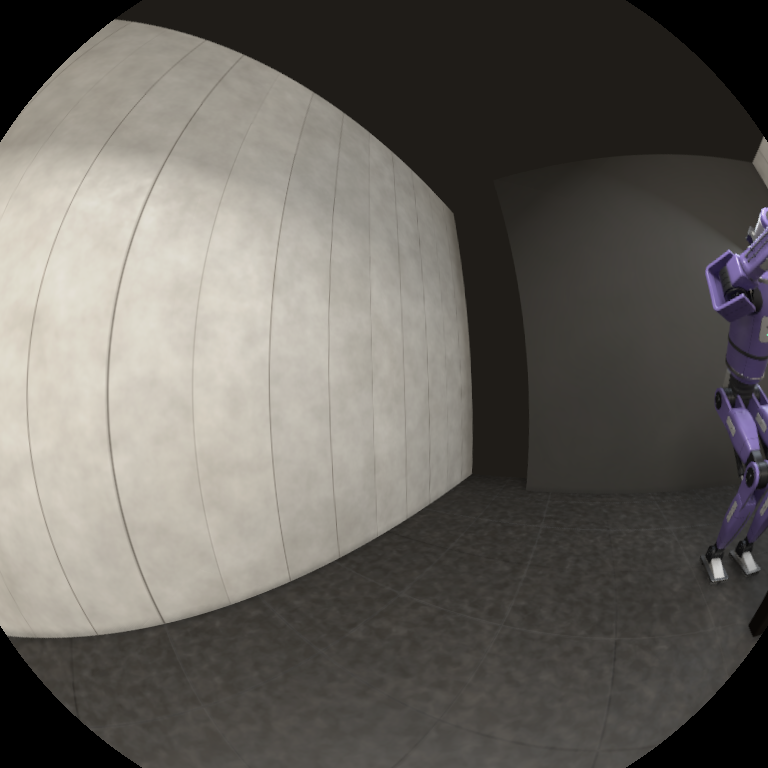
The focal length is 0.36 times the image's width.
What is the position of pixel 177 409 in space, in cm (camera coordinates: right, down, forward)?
(-61.1, 7.5, 64.7)

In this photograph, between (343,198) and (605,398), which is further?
(605,398)

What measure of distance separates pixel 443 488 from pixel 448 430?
443 mm

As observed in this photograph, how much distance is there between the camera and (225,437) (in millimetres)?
767

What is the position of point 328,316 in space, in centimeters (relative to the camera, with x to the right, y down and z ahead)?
(-24.0, -29.2, 114.1)

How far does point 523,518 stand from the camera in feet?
4.41

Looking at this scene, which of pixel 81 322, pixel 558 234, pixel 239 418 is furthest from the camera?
pixel 558 234

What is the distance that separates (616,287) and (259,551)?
2.54 meters

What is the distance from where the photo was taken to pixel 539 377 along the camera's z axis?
5.783 feet

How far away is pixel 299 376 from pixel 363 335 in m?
0.43

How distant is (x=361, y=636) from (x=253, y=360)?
98.6 cm

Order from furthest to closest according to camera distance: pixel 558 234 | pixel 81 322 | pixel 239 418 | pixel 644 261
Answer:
pixel 558 234
pixel 644 261
pixel 239 418
pixel 81 322

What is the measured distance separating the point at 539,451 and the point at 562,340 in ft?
2.69

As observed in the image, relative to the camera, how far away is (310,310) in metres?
1.07

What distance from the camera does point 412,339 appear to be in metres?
1.66

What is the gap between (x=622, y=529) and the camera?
0.90m

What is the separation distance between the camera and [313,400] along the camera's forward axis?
106.3cm

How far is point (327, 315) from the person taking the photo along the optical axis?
1.14 meters

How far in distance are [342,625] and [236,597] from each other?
0.41 m

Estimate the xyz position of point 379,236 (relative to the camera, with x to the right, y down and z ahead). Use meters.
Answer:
(-0.027, -0.870, 1.454)

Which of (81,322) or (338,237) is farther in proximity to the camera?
(338,237)

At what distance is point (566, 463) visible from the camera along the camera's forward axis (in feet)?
5.26

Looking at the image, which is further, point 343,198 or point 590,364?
point 590,364
